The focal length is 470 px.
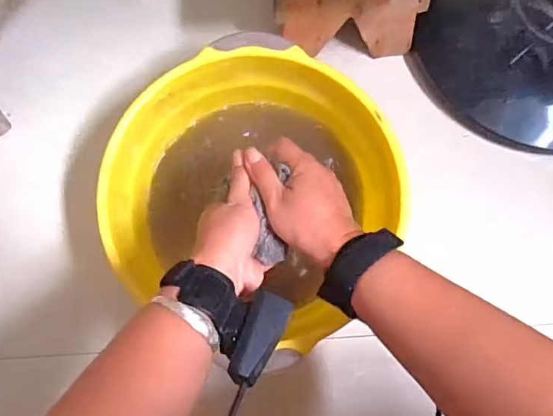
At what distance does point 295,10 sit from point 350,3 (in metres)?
0.07

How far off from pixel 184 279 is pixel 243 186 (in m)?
0.11

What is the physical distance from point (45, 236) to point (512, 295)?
25.40 inches

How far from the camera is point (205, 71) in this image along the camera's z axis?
508mm

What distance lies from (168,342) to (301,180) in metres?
0.17

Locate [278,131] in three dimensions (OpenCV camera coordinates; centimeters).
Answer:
(0.2, -9.4, 58.7)

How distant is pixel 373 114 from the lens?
0.49 m

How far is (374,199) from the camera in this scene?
539mm

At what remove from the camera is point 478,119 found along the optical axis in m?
0.62

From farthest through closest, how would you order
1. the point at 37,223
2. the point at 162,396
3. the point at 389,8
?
the point at 37,223 → the point at 389,8 → the point at 162,396

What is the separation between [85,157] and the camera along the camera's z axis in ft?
1.97

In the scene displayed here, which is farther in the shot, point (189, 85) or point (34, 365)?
point (34, 365)

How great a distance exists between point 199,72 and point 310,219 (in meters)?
0.22

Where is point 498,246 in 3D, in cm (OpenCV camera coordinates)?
(29.2, 5.1, 63.3)

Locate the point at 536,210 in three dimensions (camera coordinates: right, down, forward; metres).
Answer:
(0.332, 0.004, 0.617)

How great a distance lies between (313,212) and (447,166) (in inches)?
12.72

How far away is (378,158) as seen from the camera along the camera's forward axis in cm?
51.2

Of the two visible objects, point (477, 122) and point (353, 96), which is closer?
point (353, 96)

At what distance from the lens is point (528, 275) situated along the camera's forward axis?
0.62m

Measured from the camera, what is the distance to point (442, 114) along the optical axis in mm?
631

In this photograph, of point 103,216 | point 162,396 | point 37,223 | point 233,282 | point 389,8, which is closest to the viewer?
point 162,396

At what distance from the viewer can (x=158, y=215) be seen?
0.56 m

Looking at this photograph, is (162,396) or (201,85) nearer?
(162,396)
